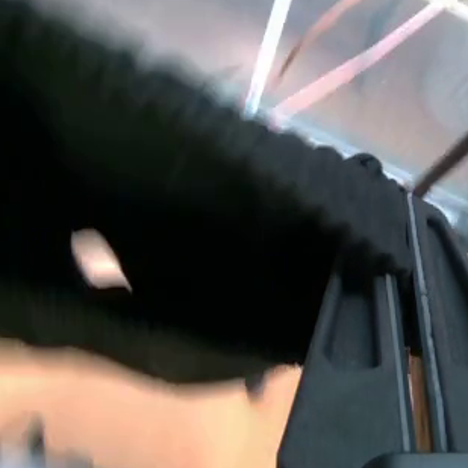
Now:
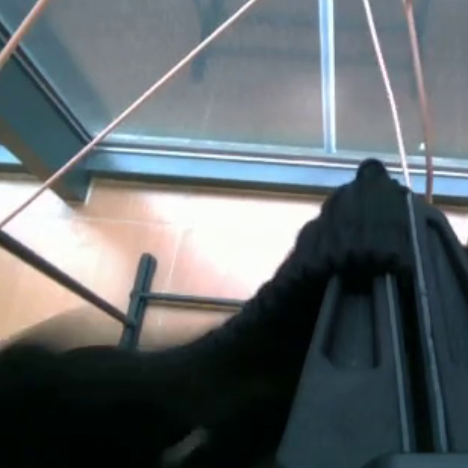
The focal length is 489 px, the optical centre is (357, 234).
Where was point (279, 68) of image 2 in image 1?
[231, 12]
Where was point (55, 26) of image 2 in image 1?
out of view
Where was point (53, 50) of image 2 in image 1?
out of view
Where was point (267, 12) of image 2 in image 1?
out of view
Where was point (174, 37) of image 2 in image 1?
out of view
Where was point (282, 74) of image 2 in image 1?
[232, 20]
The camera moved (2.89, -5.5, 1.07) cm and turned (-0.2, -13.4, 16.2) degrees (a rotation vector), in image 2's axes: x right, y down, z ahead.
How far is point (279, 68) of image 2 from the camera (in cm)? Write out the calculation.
Same point in image 1: (231, 12)
Lens distortion: small
Without the rotation = (231, 12) rotated by (0.2, 13.4, -16.2) degrees = (292, 46)
Disparity in y = 46 - 68 = -22 px
Pixels from centre = 46 - 234 = -188 px
Depth = (focal length * move down - pixels from centre * move ahead) / disparity = (489 * (-5.5) - (-188) * 1.07) / (-22) = (-2689.5 - (-201.16)) / (-22) = -2488.34 / (-22) = 113.1 cm
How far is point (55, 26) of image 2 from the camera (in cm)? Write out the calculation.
Same point in image 1: out of view, so can't triangulate
Depth by eye: about 104.8 cm
